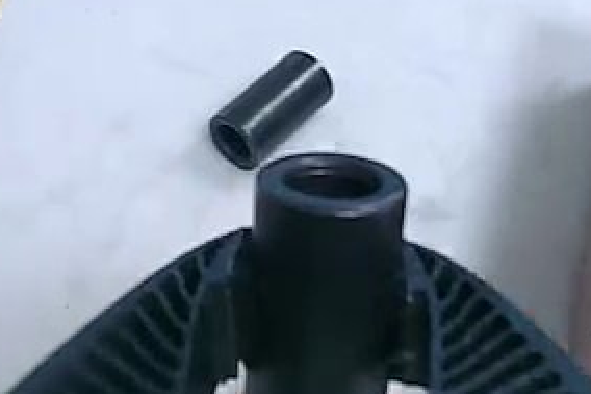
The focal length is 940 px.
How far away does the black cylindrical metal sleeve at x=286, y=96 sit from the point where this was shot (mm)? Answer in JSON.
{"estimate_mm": 251}
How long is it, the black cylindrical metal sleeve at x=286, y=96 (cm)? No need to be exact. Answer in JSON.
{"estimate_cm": 4}
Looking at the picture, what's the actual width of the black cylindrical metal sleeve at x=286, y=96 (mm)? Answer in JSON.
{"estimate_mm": 17}
